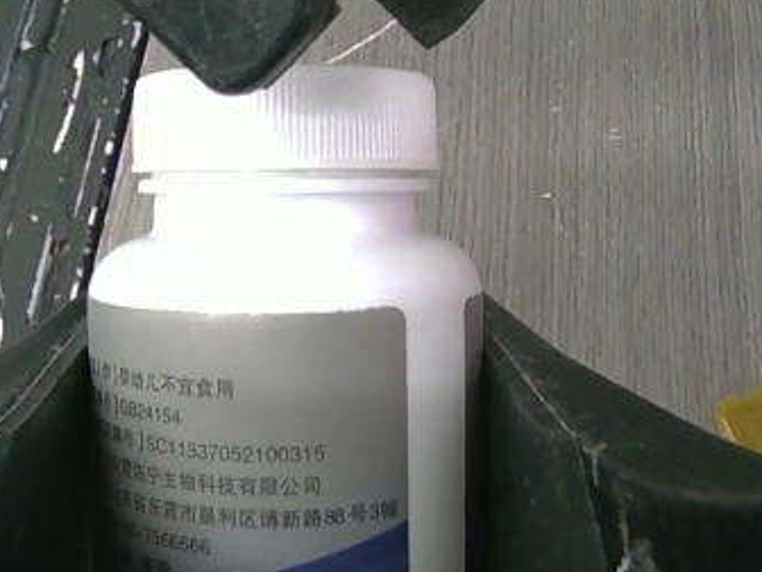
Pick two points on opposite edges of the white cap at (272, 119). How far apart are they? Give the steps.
Real size ≈ 3.6 cm
Edge pixels: (132, 121), (433, 118)
Apparent size = √((433 − 132)² + (121 − 118)²) = 301 px
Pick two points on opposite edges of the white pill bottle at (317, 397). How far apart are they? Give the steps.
Real size ≈ 4.3 cm
Edge pixels: (96, 399), (473, 397)
Apparent size = √((473 − 96)² + (399 − 397)²) = 377 px
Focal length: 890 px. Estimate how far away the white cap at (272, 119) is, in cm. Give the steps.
Distance from the camera = focal length × real size / apparent size = 890 × 3.6 / 301 = 10.6 cm
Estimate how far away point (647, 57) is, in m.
0.328
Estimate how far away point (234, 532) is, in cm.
9.2
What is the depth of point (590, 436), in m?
0.082
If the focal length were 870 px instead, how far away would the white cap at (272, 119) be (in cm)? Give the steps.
Distance from the camera = focal length × real size / apparent size = 870 × 3.6 / 301 = 10.4 cm
